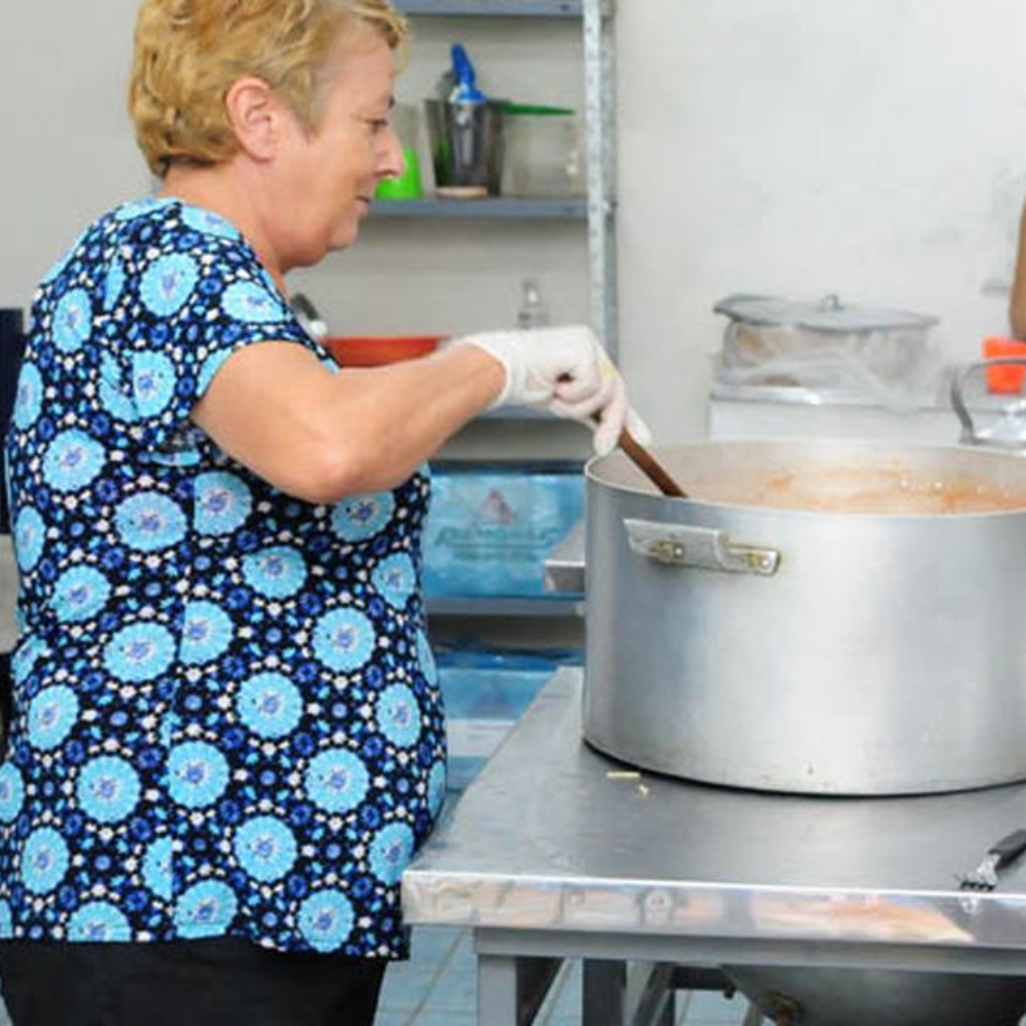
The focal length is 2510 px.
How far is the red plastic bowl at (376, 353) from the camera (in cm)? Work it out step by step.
Opposite edges: (322, 342), (445, 342)
Real span ≈ 23.8 cm
Span in pixels = 445 − 322 = 123 px
Depth = focal length × real span / span in pixels = 2510 × 23.8 / 123 = 485.7 cm
